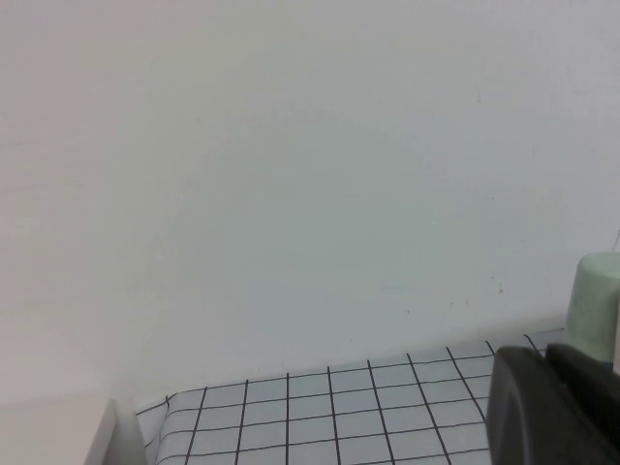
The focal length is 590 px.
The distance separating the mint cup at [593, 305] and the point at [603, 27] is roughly 25.7 cm.
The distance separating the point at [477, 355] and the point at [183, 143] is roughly 38.9 cm.
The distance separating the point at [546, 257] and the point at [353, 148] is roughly 24.7 cm.
